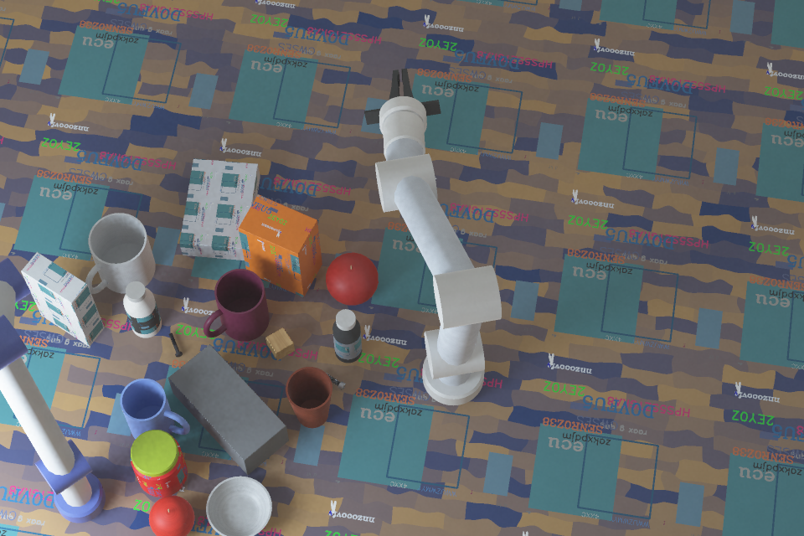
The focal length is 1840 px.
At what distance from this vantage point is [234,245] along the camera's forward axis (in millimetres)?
2923

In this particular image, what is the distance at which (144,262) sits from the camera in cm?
288.3

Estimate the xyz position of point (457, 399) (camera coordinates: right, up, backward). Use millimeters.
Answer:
(86, -201, -2826)

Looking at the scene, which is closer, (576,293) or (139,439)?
(139,439)

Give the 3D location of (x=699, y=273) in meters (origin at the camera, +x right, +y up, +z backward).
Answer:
(0.477, -0.009, -2.947)

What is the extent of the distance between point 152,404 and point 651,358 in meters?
0.782

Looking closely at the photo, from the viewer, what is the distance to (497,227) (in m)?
2.984

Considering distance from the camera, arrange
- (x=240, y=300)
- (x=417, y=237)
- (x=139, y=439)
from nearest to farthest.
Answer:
1. (x=417, y=237)
2. (x=139, y=439)
3. (x=240, y=300)

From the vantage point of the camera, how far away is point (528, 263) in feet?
9.699

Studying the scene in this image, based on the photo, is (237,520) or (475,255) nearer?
(237,520)

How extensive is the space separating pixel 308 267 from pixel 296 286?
45 millimetres

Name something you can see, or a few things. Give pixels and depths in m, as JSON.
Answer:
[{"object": "bowl", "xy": [239, 507], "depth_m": 2.783}]

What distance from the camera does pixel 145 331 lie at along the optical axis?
113.45 inches

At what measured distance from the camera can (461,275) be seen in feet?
8.001

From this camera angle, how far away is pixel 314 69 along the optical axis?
311.2 cm

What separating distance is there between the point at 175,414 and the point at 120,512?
0.589 feet

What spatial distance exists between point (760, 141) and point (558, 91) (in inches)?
13.57

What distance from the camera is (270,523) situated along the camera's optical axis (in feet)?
9.108
